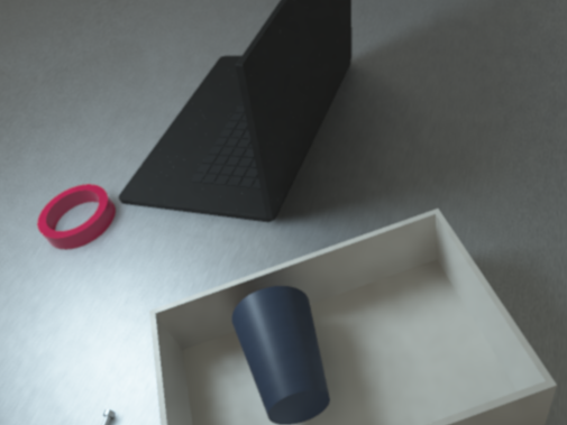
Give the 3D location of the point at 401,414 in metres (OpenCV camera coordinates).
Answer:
(0.105, 0.179, 0.478)

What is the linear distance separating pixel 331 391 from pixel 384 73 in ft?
1.72

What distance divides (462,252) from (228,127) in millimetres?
439

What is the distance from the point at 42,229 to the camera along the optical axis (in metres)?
0.74

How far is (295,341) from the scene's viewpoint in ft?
1.56

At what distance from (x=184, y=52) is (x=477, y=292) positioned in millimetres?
760

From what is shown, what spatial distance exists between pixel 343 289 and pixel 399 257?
6.8cm

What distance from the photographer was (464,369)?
0.49 m

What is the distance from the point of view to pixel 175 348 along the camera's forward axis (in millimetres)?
556

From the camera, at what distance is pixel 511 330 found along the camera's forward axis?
43.3cm

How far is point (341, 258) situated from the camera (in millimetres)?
543

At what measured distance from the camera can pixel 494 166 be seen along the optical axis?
0.66 m

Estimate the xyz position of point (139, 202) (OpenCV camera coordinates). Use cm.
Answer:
(-19.6, -1.4, 75.3)

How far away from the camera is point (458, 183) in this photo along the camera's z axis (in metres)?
0.66

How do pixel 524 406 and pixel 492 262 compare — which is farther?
pixel 492 262

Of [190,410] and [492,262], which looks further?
[492,262]
